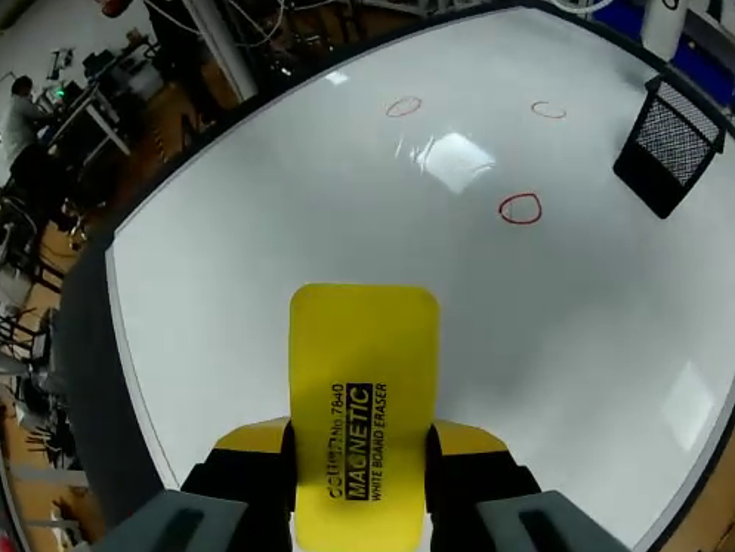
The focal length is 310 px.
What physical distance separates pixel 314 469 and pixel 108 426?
0.900ft

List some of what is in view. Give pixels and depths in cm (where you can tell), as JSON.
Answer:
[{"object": "eraser", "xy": [363, 415], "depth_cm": 8.8}, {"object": "mesh cup", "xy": [669, 150]}]

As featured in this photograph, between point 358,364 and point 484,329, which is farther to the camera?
point 484,329

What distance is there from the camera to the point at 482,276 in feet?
0.65

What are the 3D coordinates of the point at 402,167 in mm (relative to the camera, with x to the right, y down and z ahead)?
(30, -90, 250)

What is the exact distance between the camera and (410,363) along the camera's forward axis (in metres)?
0.09

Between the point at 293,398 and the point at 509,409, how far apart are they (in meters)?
0.13

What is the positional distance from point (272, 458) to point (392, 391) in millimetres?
41

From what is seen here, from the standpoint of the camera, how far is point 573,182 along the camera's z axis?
0.701 feet

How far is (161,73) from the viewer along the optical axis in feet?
8.44

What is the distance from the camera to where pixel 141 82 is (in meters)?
2.56

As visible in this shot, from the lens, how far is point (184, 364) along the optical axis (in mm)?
211

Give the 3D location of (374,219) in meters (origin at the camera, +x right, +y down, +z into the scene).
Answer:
(0.006, -0.042, 0.232)

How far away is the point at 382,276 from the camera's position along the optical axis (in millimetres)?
211

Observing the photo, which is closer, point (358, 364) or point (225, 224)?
point (358, 364)

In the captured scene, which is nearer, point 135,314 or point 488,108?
point 135,314

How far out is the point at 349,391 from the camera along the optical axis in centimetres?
8.9

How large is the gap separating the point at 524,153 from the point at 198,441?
35.3 centimetres
